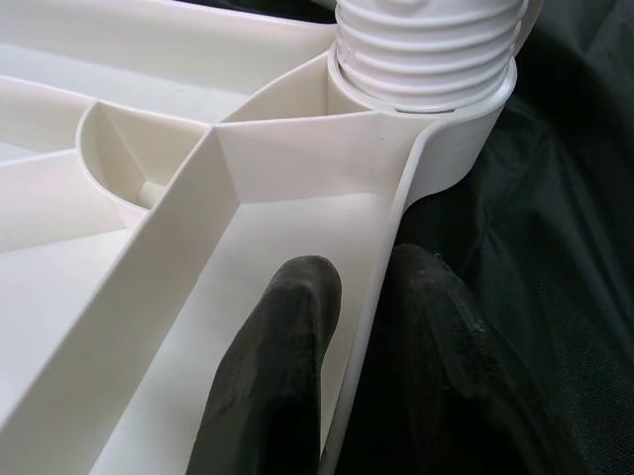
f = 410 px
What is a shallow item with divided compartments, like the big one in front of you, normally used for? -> It is normally used to hold small items and keep them sorted in separate sections.
Does the point at x=416, y=319 or the point at x=185, y=352 sit farther from the camera? Use a full sentence. -> Comparing the point at x=416, y=319 with the point at x=185, y=352, the object at greater depth is the point at x=185, y=352.
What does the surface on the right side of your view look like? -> Dark, wrinkled fabric-like material
how far between the point at x=416, y=319 and the ridged collar at x=427, y=49
Use a full sentence. -> distance from the point at x=416, y=319 to the ridged collar at x=427, y=49 is roughly 72mm
Taking the point at x=535, y=324 as the closer one, how much farther is the point at x=277, y=36? Use a full sentence. -> The additional distance from the camera to the point at x=277, y=36, beyond the point at x=535, y=324, is 67mm.
distance from camera to the ridged collar at x=427, y=49? Use a full sentence. -> Seen from the camera, the ridged collar at x=427, y=49 lies at a depth of 104mm.
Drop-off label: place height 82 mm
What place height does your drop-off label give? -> The drop-off label gives a place height of 82 mm.
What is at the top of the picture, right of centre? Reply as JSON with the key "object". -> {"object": "white ridged cylinder"}
